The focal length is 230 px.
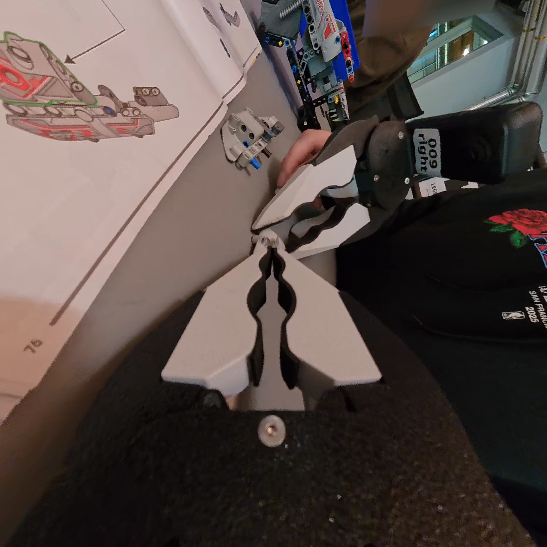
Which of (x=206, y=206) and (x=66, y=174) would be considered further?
(x=206, y=206)

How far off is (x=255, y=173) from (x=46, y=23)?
0.459ft

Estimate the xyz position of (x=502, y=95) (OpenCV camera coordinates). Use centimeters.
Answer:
(310.0, -240.0, 310.1)

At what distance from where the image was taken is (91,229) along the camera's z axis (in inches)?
3.27

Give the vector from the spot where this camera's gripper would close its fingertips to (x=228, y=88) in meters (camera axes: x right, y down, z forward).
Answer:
(-0.033, -0.122, 0.016)

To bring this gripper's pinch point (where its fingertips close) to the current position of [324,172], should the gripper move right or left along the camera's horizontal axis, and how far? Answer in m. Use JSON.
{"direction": "right", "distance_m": 0.040}

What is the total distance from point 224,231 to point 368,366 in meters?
0.12

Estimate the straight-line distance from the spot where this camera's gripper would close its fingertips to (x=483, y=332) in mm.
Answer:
250

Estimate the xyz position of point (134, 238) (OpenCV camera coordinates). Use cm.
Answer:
(-5.8, -1.5, 9.6)

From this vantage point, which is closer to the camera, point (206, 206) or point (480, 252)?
point (206, 206)

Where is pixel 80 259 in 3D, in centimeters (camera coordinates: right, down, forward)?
(-6.6, -0.5, 7.9)

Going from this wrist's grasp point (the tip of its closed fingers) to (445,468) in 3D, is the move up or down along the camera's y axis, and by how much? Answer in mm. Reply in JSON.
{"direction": "down", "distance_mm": 54}

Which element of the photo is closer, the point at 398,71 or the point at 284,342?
the point at 284,342

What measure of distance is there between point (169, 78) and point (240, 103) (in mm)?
105

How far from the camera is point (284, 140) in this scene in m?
0.29

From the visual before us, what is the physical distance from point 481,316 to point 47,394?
0.34 metres

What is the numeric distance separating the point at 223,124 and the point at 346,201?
0.387 ft

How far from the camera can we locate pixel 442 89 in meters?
3.20

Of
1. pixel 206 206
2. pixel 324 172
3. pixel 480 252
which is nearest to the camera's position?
pixel 206 206

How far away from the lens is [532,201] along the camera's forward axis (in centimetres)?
29.3

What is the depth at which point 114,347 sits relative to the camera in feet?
0.28

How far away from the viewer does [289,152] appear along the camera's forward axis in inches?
8.54

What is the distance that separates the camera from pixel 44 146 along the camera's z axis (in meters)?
0.08

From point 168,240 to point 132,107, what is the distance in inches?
2.39

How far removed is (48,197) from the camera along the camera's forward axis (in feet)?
0.24

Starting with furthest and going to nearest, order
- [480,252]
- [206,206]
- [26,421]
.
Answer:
[480,252] > [206,206] > [26,421]

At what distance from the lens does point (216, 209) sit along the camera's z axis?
148mm
